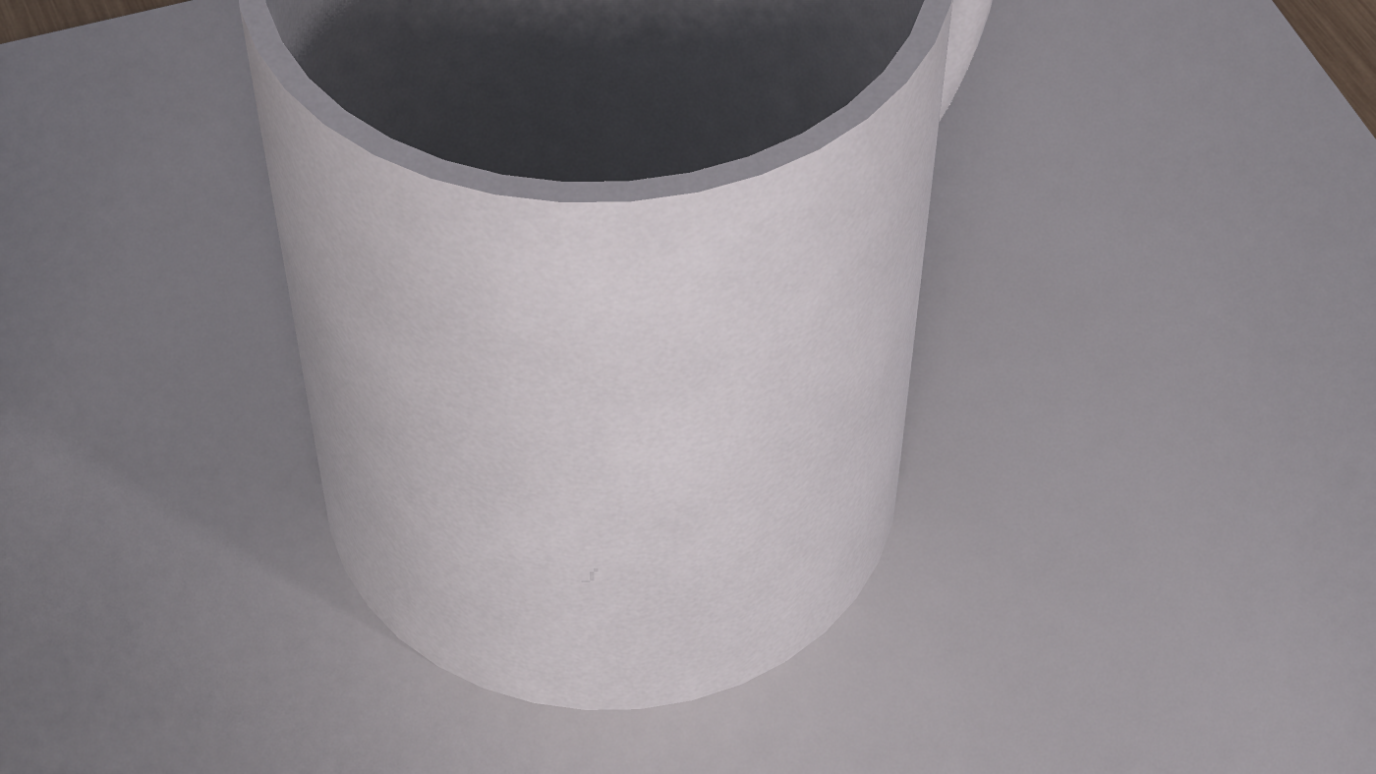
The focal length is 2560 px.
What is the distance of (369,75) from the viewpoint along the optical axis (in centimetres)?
34.0

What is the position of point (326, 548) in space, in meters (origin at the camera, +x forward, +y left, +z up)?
(0.361, 0.051, -0.023)

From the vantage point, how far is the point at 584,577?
321 mm

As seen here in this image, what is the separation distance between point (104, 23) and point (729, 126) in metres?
0.125

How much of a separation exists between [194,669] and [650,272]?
108 millimetres

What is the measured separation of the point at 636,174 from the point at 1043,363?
0.067 m

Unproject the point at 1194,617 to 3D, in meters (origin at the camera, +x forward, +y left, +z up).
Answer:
(0.355, -0.070, -0.032)

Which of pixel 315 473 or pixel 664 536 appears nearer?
pixel 664 536

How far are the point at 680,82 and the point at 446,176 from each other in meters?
0.098

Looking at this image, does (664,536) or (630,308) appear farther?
(664,536)

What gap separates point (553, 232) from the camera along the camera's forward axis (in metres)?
0.272

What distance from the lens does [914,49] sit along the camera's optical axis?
0.283 m

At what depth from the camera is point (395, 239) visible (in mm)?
282

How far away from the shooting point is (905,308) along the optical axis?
0.318 metres

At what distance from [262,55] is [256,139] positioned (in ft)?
0.436

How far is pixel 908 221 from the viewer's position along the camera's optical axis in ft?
0.995

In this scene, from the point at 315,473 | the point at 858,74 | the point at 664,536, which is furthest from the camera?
the point at 315,473

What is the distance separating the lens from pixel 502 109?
364 mm

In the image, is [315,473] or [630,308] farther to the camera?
[315,473]

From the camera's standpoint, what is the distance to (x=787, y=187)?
275mm

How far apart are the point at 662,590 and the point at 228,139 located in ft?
0.430

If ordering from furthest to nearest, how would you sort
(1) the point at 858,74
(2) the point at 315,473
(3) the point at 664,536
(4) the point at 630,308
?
(2) the point at 315,473 > (1) the point at 858,74 > (3) the point at 664,536 > (4) the point at 630,308

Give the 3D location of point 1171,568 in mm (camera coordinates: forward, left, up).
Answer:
(360, -68, -26)
